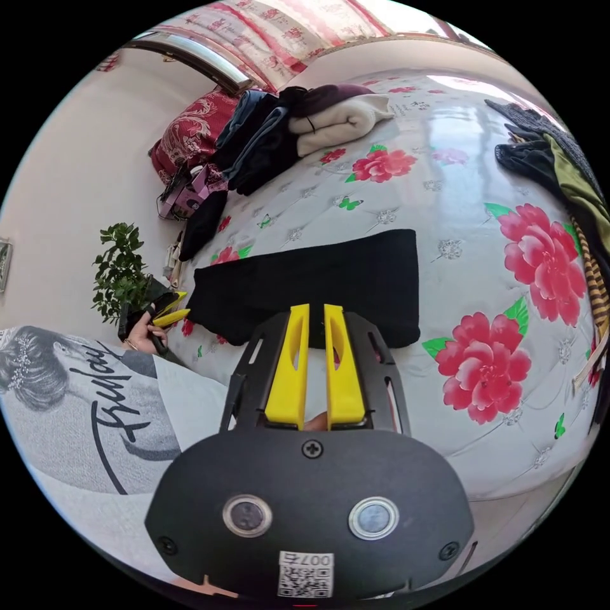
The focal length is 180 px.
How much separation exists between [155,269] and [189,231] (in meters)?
0.589

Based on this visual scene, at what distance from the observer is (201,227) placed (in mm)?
736

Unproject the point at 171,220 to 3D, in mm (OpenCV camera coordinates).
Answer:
(-1052, -718, 1089)

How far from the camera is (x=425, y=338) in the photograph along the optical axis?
0.712 ft

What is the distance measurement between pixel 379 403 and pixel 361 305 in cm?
23.1

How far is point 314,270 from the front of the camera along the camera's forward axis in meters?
0.351

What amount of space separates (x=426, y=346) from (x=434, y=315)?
0.046 m

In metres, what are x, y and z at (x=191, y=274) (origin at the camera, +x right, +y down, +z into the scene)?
(-0.572, -0.183, 0.799)

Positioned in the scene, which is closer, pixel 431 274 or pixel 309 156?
pixel 431 274

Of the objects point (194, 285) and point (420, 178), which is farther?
point (194, 285)

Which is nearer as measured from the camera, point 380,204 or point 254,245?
point 380,204

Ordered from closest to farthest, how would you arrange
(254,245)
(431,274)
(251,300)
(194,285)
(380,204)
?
(431,274) → (380,204) → (251,300) → (254,245) → (194,285)

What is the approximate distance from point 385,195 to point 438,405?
15.71 inches

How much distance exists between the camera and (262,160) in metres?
0.532

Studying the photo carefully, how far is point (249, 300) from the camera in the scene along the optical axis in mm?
424

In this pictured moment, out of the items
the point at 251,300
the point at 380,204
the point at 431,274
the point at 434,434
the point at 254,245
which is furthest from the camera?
the point at 254,245

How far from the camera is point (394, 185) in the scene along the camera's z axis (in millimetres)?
306

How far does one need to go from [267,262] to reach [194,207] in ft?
3.347

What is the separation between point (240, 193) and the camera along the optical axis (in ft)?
2.195

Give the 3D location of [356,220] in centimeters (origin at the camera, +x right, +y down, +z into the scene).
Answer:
(11.2, -19.1, 33.9)

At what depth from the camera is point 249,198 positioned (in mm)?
679

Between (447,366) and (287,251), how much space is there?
1.273 feet

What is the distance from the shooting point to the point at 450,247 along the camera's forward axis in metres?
0.220
